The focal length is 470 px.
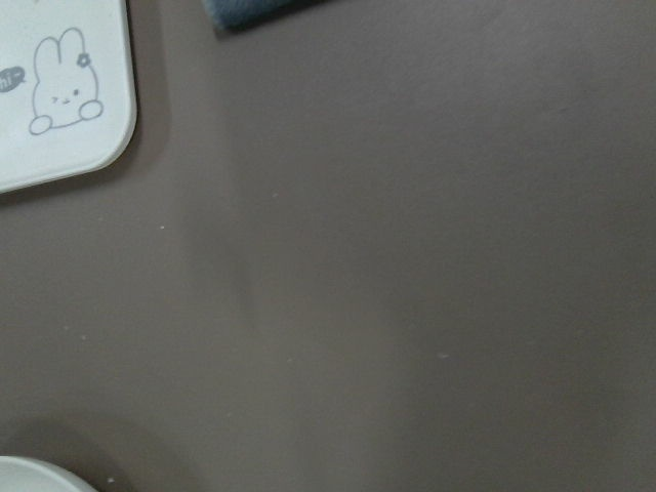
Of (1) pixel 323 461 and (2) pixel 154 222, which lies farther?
(2) pixel 154 222

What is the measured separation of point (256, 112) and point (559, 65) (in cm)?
14.8

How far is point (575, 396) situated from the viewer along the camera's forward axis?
206 mm

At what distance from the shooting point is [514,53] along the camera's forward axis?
0.21 meters

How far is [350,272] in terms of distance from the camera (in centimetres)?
23.9

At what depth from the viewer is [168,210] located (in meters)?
0.27

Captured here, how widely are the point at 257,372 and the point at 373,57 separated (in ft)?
0.57

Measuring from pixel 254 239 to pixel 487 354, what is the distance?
131 mm

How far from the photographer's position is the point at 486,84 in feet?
0.71

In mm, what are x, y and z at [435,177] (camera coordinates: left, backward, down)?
(-51, -225, -32)

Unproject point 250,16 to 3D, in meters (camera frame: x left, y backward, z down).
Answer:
(0.041, -0.251, -0.121)

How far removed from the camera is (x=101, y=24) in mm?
280

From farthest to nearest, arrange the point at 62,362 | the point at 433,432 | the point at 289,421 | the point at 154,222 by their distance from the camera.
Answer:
the point at 62,362 → the point at 154,222 → the point at 289,421 → the point at 433,432

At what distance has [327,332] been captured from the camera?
0.24 metres

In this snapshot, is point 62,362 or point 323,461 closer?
point 323,461

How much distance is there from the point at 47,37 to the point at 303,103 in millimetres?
177

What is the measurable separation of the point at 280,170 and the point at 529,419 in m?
0.17

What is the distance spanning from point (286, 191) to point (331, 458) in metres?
0.14

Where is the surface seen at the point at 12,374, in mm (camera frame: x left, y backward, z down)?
(208, -310, 86)

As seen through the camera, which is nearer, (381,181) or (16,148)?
(381,181)

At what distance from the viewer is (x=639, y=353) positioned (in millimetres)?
199

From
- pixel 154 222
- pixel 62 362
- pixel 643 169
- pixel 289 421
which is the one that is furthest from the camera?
pixel 62 362

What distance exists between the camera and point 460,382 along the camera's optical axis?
0.728ft
